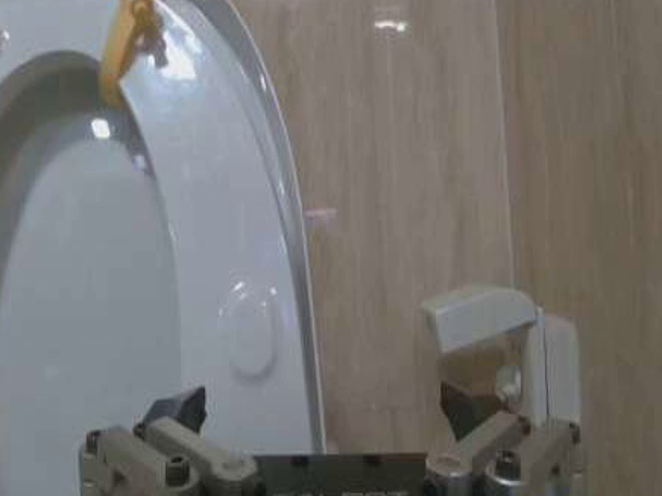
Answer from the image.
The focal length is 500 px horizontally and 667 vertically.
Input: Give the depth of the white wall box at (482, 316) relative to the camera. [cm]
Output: 58.6 cm
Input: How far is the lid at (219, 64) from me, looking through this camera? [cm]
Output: 38.0 cm
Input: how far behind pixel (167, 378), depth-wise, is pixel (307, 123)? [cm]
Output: 28.4 cm
